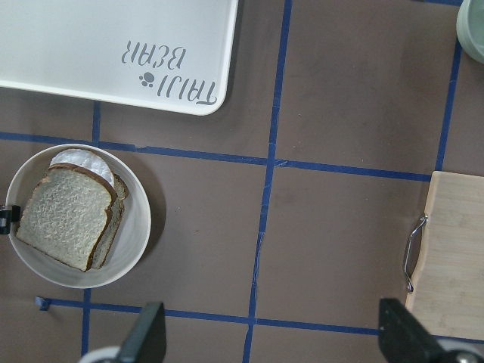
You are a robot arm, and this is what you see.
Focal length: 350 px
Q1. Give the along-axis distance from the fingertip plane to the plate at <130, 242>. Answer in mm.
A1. Approx. 328mm.

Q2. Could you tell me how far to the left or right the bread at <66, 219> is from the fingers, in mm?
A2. 245mm left.

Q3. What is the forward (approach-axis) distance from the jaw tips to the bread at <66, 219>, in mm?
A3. Approx. 297mm.

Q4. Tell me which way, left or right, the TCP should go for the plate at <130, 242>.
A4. Left.

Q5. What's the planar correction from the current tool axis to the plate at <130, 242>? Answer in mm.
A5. 172mm left, 64mm down.

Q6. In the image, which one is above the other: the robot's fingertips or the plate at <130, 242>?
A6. The plate at <130, 242>.

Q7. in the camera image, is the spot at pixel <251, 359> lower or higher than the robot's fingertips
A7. Lower.

